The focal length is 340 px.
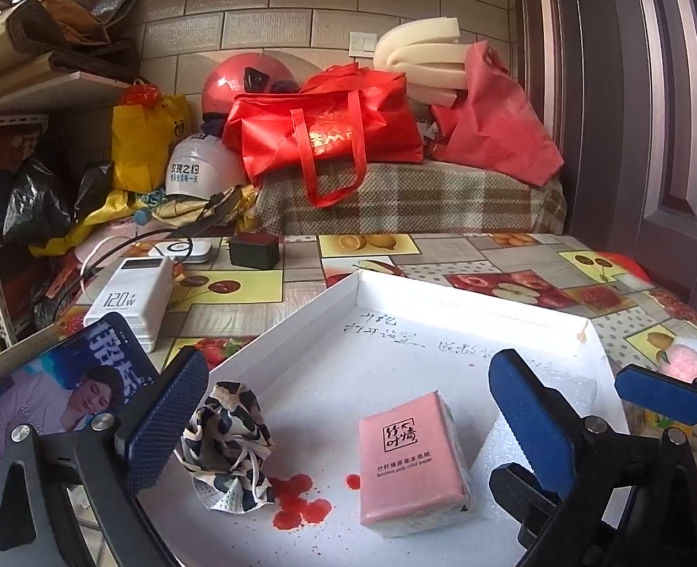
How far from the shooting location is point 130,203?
0.675 m

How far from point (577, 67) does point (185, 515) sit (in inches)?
41.19

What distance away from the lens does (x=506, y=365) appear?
0.097 metres

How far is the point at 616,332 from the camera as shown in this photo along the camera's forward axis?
308 millimetres

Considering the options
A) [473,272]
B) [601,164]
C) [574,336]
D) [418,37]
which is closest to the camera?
[574,336]

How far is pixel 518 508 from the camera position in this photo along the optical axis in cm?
7.9

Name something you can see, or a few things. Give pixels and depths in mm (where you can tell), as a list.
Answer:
- black charger (254, 250): 443 mm
- phone (49, 395)
- leopard-print cloth (228, 441): 145 mm
- pink tissue pack (412, 456): 147 mm
- white tray (463, 296): 307 mm
- white power bank (131, 298): 267 mm

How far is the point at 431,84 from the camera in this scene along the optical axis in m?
0.684

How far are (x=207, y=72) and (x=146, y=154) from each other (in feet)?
1.174

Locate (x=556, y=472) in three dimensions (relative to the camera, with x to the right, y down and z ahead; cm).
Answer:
(4.9, 4.6, 6.1)

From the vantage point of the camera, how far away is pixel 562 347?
0.886ft

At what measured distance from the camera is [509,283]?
0.426 meters

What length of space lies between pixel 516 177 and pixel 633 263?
425 mm

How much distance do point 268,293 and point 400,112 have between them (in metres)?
0.482

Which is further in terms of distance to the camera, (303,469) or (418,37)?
(418,37)

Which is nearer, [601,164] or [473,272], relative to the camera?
[473,272]

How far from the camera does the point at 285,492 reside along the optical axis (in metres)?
0.156

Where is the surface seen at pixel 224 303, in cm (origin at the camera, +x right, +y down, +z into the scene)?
(-13.6, 2.3, 35.7)
